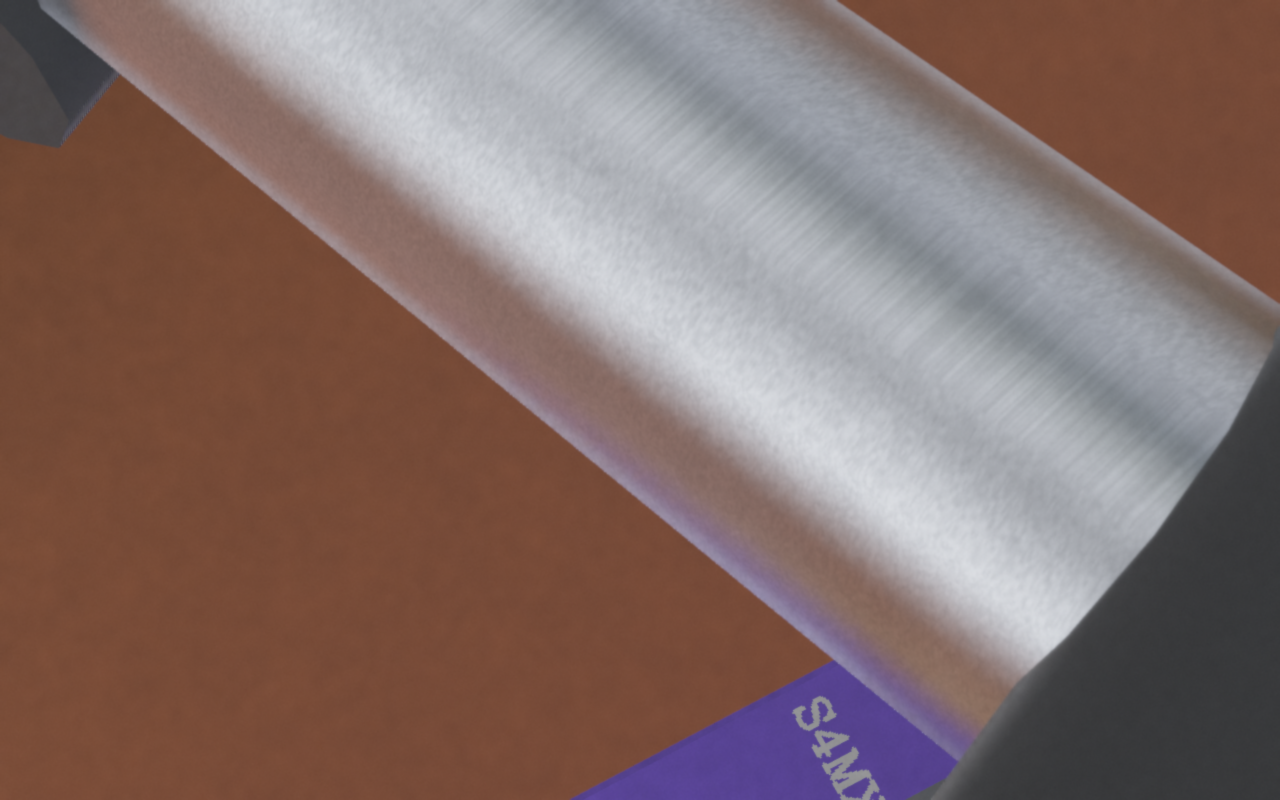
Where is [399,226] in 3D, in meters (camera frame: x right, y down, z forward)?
(-0.039, -0.028, 0.782)

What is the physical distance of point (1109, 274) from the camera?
707 millimetres

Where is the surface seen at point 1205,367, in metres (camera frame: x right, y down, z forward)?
(0.081, -0.005, 0.689)

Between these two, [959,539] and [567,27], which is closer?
[959,539]

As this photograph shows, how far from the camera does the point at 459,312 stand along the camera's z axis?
0.779 m

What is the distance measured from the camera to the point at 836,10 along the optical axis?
775 mm

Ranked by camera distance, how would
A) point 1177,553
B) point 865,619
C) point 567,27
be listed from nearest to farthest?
point 1177,553
point 865,619
point 567,27

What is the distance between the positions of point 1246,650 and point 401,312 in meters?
1.431

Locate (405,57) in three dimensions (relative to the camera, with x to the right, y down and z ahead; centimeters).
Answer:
(-3.8, -5.5, 77.9)

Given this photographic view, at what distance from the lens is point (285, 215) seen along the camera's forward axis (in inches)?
81.53

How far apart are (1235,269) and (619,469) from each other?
1.334m

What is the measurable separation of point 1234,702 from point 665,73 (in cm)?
16.4

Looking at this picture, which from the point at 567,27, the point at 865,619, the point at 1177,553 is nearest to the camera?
the point at 1177,553

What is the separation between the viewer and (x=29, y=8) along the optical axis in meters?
0.868

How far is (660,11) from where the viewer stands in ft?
2.499

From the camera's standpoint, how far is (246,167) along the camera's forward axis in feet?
2.707

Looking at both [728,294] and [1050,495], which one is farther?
[728,294]

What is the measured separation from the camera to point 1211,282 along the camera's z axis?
71.2 cm

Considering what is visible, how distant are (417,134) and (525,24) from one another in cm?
2.5

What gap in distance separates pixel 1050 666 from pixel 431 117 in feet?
0.524

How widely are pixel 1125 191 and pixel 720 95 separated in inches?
52.97

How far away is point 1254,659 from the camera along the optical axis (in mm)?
639
